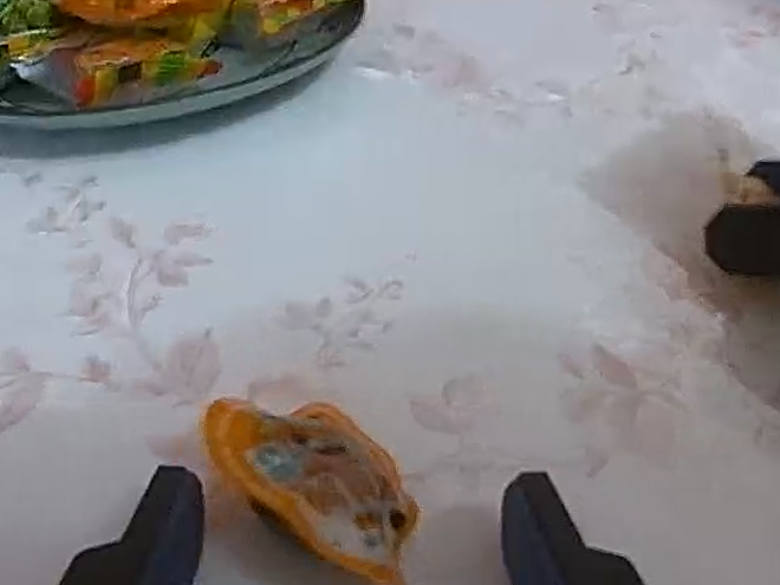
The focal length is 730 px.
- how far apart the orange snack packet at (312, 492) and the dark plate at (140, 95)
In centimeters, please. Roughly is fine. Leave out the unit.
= 15
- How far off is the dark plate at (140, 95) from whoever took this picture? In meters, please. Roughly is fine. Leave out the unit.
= 0.21
